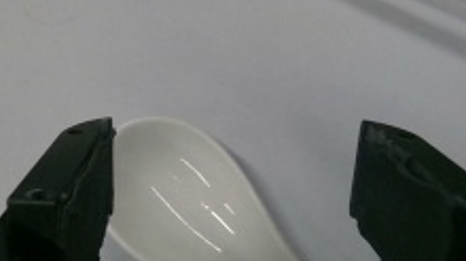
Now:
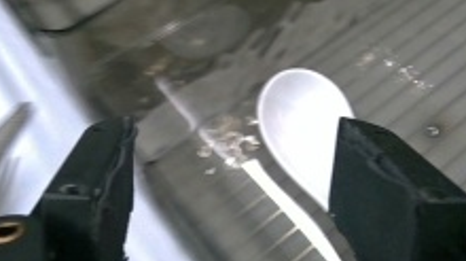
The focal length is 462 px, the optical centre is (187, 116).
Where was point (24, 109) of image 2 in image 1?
out of view
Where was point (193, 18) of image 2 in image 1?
out of view
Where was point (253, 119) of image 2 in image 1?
out of view
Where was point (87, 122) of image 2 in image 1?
out of view
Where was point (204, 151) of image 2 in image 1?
out of view
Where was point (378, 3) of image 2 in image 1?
out of view
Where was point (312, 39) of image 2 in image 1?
out of view
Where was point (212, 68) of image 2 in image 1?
out of view
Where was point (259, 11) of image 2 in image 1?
out of view
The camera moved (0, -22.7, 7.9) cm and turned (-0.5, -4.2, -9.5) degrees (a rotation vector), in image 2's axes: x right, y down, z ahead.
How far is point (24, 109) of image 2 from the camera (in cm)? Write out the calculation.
Match in image 1: out of view, so can't triangulate
Estimated depth ~ 26.0 cm
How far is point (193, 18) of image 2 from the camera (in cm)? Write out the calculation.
Match in image 1: out of view, so can't triangulate
Estimated depth ~ 21.6 cm
